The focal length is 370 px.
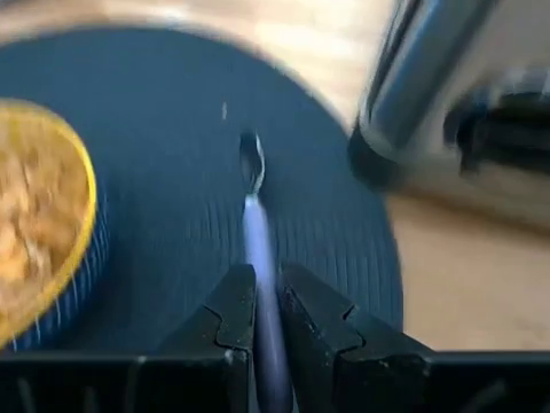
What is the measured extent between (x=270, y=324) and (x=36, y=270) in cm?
10.9

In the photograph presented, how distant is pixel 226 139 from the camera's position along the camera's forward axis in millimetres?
227

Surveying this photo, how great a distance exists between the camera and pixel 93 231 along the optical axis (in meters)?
0.14

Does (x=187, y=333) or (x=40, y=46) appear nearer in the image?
(x=187, y=333)

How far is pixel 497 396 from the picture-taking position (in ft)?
0.13

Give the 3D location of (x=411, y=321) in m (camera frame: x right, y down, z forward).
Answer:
(0.064, 0.055, 0.182)

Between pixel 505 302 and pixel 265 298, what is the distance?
0.15 m

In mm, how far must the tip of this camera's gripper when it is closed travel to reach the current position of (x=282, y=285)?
16

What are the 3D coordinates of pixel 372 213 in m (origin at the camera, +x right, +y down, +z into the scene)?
(0.052, 0.004, 0.205)

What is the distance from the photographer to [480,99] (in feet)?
0.48

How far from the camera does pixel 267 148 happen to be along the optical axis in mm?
224

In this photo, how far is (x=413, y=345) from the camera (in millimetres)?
64

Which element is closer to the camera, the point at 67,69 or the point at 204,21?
the point at 67,69

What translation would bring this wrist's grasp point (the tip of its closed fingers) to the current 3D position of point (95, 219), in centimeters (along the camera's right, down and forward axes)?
(-7.0, -1.4, 3.2)

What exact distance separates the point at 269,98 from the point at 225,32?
79 mm

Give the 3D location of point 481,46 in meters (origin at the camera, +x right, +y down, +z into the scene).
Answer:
(0.071, -0.055, 0.136)

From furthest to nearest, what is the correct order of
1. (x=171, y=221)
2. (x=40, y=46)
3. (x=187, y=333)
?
1. (x=40, y=46)
2. (x=171, y=221)
3. (x=187, y=333)

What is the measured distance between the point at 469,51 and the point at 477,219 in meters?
0.10

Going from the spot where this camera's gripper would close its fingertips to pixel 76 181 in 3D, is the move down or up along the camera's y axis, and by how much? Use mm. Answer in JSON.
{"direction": "up", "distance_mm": 30}

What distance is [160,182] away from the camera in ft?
0.69

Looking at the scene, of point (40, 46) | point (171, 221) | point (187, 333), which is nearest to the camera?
point (187, 333)

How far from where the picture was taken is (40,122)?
0.16 meters

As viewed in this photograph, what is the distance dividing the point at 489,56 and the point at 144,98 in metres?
0.19

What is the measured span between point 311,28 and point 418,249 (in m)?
0.18

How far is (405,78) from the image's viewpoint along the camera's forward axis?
0.16 metres

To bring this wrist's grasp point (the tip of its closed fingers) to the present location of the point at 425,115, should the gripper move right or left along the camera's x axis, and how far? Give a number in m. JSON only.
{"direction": "right", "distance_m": 0.066}

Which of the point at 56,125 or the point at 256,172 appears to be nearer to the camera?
the point at 56,125
